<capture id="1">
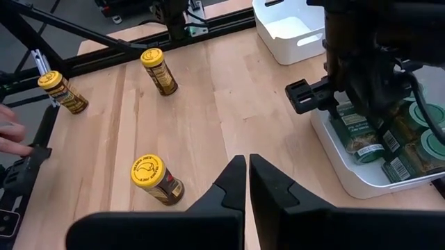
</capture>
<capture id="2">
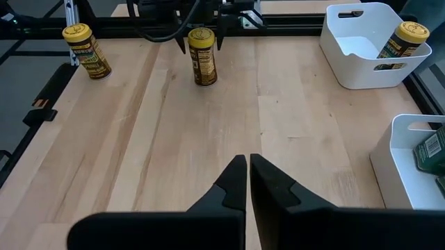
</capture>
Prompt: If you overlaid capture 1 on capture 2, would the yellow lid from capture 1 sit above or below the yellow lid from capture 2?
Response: Below

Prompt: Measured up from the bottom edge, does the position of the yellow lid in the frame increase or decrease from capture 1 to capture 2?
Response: Increase

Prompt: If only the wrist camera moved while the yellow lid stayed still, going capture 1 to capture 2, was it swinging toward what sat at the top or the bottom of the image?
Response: The bottom

